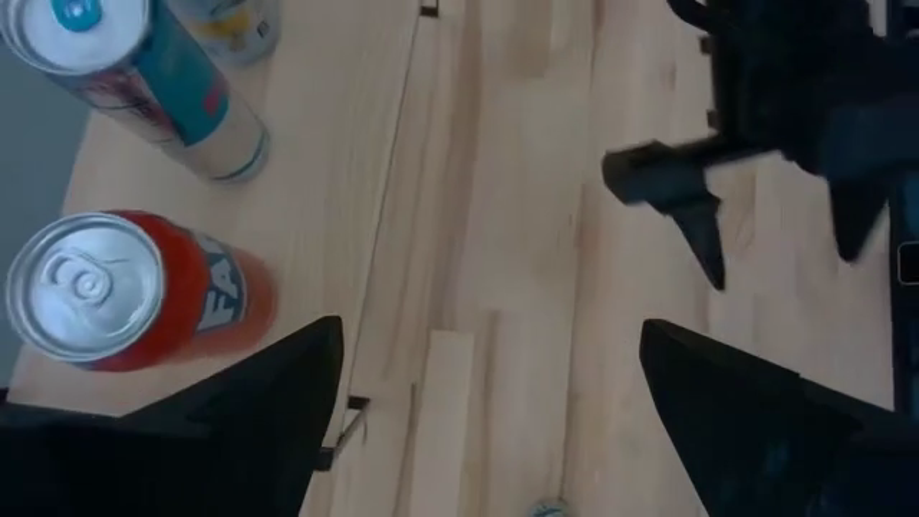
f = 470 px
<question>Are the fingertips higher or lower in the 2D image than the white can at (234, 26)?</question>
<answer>lower</answer>
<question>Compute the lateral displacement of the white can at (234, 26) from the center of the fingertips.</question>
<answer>14.5 cm left</answer>
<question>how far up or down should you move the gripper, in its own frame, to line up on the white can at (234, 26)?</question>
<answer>9.4 cm up</answer>
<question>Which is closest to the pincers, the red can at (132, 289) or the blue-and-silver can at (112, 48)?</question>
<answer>the red can</answer>
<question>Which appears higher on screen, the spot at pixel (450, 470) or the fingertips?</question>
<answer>the fingertips</answer>
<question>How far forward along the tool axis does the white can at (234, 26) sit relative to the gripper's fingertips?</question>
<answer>approximately 20.5 cm</answer>
